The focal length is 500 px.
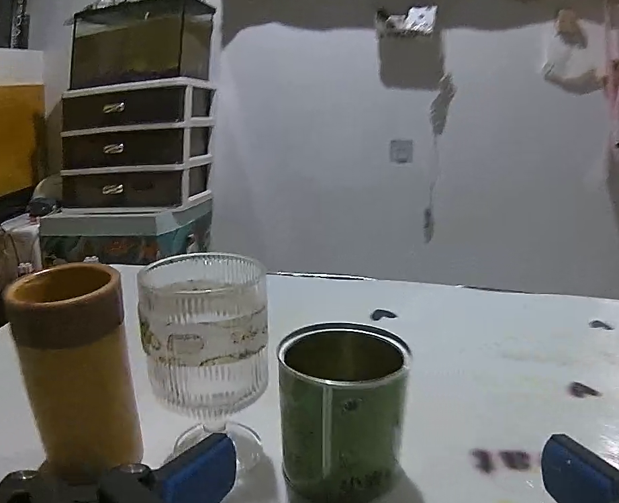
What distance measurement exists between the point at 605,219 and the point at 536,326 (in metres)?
0.81

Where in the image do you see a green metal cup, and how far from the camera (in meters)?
[344, 414], 0.241 meters

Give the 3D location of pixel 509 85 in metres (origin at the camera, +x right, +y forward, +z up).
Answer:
(0.456, 1.082, 0.409)

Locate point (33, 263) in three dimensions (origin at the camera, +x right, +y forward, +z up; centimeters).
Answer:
(-64.3, 103.6, -0.6)

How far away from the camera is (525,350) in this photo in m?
0.44

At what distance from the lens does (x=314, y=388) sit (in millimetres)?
242

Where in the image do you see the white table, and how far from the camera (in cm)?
(491, 344), 46.0 cm

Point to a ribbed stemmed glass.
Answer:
(206, 344)

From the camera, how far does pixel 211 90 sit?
118.2cm

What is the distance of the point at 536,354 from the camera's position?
433mm

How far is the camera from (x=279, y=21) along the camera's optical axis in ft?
3.74

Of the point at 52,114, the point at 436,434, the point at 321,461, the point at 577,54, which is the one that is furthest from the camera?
the point at 52,114

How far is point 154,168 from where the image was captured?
1.06 meters

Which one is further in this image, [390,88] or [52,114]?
[52,114]

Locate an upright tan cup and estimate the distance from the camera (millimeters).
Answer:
(72, 371), 245 millimeters

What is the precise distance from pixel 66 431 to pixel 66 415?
0.01 metres

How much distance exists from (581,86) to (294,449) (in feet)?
3.74

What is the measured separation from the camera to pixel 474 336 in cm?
47.8

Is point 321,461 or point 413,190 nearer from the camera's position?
point 321,461

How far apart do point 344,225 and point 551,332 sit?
0.79m

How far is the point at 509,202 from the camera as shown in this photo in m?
1.15
